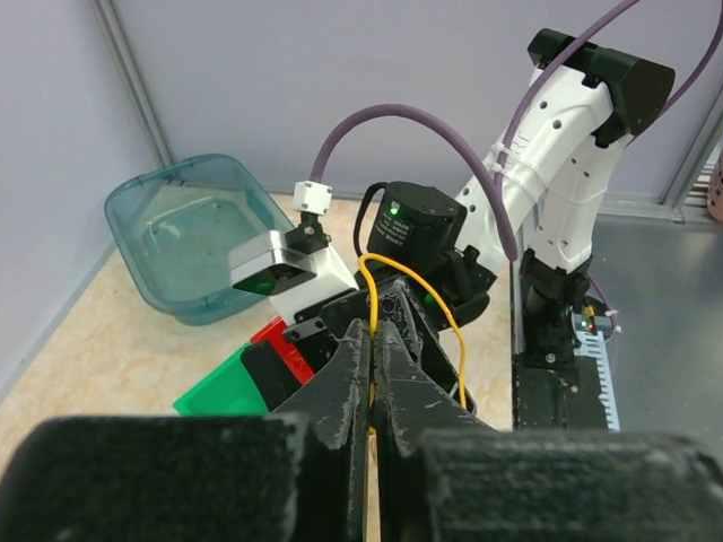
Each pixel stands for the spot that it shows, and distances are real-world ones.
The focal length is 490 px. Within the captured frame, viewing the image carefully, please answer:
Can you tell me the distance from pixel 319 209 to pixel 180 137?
82.6 cm

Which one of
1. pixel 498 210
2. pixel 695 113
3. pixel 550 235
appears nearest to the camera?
pixel 498 210

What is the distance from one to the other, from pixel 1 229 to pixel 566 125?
0.75 m

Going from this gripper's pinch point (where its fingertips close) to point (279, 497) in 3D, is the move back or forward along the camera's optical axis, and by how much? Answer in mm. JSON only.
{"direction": "back", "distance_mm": 118}

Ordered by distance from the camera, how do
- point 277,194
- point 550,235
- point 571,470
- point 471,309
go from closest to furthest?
point 571,470, point 471,309, point 550,235, point 277,194

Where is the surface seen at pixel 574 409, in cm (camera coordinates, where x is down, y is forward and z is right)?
(18.3, 63.6, 28.2)

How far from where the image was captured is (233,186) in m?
0.95

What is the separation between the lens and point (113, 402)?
68.3 cm

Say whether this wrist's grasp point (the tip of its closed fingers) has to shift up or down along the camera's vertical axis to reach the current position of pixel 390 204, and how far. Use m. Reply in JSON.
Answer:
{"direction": "up", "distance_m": 0.067}

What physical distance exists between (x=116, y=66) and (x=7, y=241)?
378mm

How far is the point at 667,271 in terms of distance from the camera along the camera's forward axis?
31.26 inches

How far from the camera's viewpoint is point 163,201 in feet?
3.10

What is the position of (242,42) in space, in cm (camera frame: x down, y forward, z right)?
(-39.3, 83.8, -20.4)

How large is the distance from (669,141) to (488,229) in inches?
23.99

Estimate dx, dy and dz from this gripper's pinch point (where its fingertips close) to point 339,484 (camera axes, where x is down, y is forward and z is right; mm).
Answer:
(2, -100, -6)

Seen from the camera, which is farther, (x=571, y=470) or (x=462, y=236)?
(x=462, y=236)

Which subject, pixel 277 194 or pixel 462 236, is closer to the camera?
pixel 462 236

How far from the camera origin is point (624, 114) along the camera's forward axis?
41.5 centimetres

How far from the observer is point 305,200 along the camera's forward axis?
302 mm

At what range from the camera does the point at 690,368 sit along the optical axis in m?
0.67

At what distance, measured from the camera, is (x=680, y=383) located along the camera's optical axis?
0.66m

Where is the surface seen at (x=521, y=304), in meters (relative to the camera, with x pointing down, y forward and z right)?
(0.053, 0.763, 0.252)

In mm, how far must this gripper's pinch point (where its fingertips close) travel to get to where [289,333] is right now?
185

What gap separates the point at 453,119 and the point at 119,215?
2.012 ft

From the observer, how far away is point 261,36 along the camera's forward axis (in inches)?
32.48

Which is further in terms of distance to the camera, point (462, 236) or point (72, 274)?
point (72, 274)

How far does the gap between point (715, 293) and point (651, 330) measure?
0.482ft
